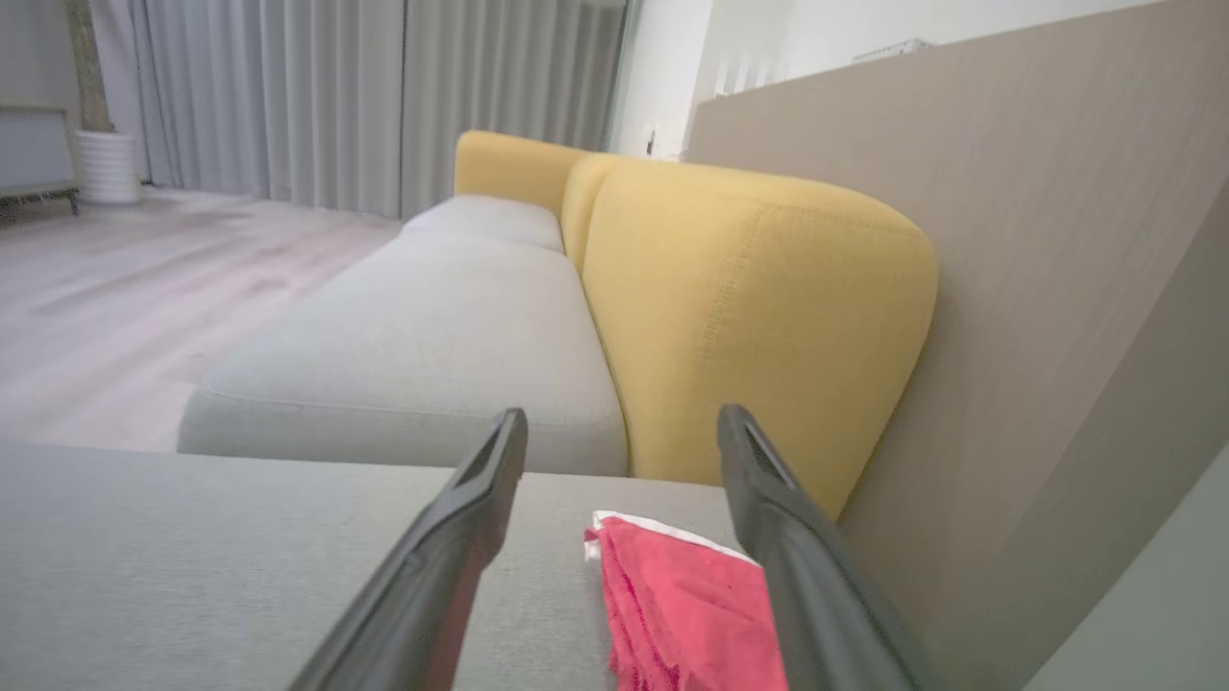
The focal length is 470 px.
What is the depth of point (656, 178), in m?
0.940
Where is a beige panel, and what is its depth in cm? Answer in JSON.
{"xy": [1009, 287], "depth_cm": 50.6}
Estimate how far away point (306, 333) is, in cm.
68.1
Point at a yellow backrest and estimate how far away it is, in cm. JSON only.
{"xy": [758, 316], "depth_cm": 53.3}
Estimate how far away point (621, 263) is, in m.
0.972
